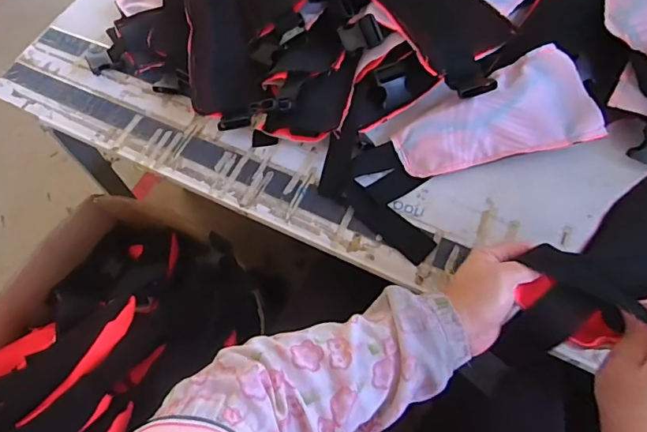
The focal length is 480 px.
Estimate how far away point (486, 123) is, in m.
0.61
